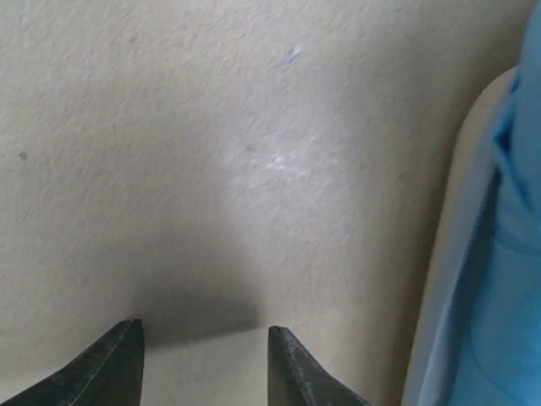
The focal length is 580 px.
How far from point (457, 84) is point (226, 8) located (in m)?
0.061

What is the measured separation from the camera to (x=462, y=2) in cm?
13.9

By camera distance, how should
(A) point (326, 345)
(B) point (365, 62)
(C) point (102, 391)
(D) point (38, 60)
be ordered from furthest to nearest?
(A) point (326, 345)
(B) point (365, 62)
(D) point (38, 60)
(C) point (102, 391)

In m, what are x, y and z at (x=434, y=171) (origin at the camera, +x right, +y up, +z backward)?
(0.043, 0.008, -0.154)

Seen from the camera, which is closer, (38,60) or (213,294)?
(38,60)

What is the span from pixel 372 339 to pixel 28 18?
12.4cm

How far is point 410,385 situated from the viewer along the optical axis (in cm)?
15.5

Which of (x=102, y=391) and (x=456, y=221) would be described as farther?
(x=456, y=221)

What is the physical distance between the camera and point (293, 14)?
12.9 cm

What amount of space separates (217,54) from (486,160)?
0.062 meters

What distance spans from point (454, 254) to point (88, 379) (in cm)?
8.6

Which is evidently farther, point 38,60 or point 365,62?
point 365,62

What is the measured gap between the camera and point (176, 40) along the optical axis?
0.124 metres

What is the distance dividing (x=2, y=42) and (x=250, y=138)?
57mm

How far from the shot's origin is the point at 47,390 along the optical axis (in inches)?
3.62

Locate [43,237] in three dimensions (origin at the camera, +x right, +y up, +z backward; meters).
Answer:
(-0.053, -0.008, -0.131)

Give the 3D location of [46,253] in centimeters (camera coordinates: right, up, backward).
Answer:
(-5.3, -1.2, -13.3)

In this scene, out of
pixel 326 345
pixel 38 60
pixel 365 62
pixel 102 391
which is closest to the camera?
pixel 102 391

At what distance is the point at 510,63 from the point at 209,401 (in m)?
0.121

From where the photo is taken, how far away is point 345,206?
0.151 meters

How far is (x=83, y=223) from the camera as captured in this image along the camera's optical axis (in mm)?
133

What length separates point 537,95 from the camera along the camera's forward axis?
0.108m

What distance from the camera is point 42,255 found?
0.133 meters
